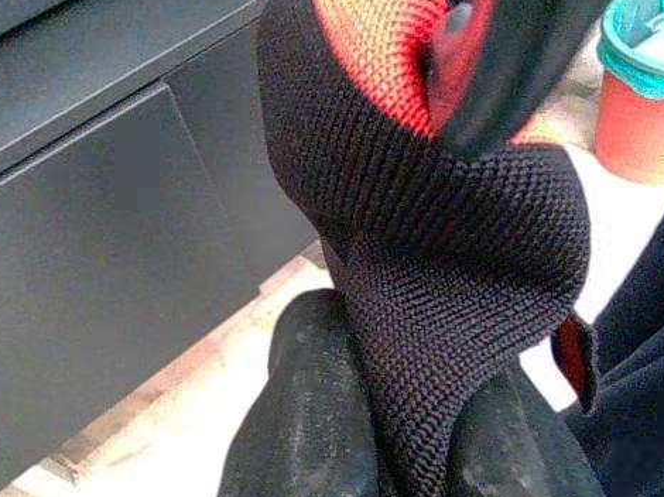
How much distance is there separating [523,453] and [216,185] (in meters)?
0.530

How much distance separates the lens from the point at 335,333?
7.0 cm

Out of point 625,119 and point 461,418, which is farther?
point 625,119

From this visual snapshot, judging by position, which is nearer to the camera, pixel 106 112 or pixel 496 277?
pixel 496 277

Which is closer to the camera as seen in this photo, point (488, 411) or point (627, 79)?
point (488, 411)

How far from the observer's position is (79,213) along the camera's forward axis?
1.597 feet

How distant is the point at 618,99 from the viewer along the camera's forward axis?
0.928 meters

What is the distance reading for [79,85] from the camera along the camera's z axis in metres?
0.464

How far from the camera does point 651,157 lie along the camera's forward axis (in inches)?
36.73

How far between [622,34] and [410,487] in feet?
3.520

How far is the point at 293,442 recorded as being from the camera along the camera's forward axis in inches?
2.24

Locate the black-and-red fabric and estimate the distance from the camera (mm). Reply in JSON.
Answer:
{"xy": [425, 222], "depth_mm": 62}

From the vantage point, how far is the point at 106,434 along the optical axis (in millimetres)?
862

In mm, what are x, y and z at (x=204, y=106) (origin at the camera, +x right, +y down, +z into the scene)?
(-112, -124, 508)

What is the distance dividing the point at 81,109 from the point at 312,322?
0.439 m

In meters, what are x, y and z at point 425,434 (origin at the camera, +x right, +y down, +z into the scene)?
(0.010, 0.020, 0.060)

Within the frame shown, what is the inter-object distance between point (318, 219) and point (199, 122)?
1.529 ft

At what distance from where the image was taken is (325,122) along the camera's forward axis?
0.213ft
